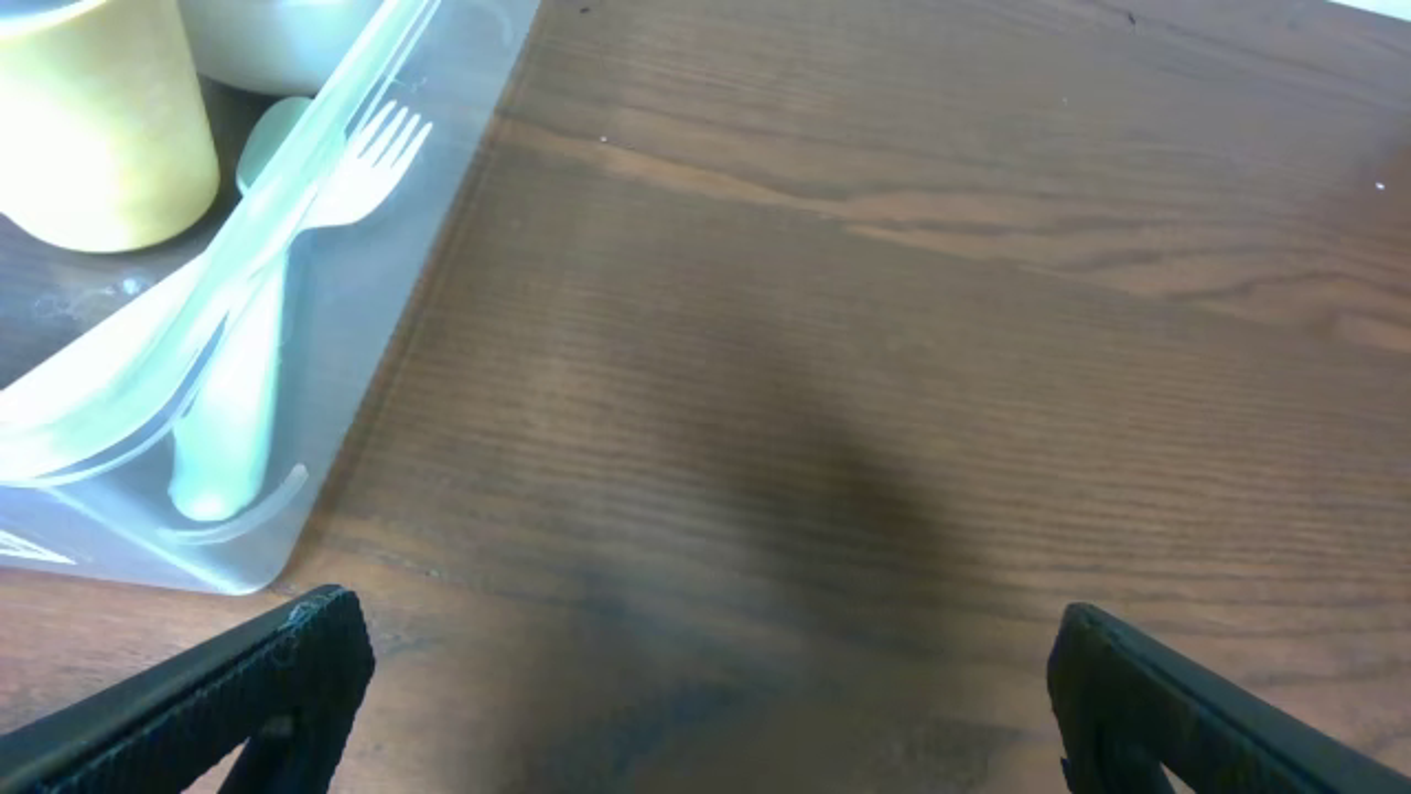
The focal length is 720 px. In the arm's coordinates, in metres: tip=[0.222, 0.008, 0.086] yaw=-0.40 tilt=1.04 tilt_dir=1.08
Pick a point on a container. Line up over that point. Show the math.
Container: pixel (115, 393)
Spot straight below the gripper: (639, 762)
Offset right in the picture ~ -0.108 m
Offset up in the picture ~ 0.050 m
Picture right, in the arm's axes = (cos(yaw), sin(yaw)) = (cos(-0.40), sin(-0.40)) = (0.921, -0.389)
Picture up, in the arm's axes = (-sin(yaw), cos(yaw)) = (0.389, 0.921)
Move = offset right * picture right + offset up * picture up = -0.108 * (0.921, -0.389) + 0.050 * (0.389, 0.921) = (-0.080, 0.088) m
Goal = tip + move = (0.222, 0.008) + (-0.080, 0.088) = (0.142, 0.096) m
Distance to move = sqrt((-0.080)**2 + 0.088**2) = 0.119 m
Lined up to begin with (within 0.02 m)? 0.119 >= 0.02, so no
